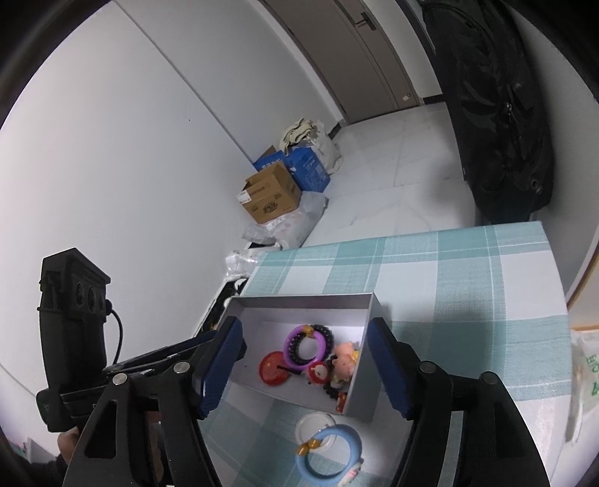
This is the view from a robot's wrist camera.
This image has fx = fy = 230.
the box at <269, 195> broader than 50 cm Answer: no
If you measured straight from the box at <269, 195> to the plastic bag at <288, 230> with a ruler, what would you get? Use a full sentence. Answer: The 3D distance between the box at <269, 195> and the plastic bag at <288, 230> comes to 21.2 cm.
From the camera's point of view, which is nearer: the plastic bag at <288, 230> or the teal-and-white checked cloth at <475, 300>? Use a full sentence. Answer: Looking at the plastic bag at <288, 230> and the teal-and-white checked cloth at <475, 300>, the camera sits closer to the teal-and-white checked cloth.
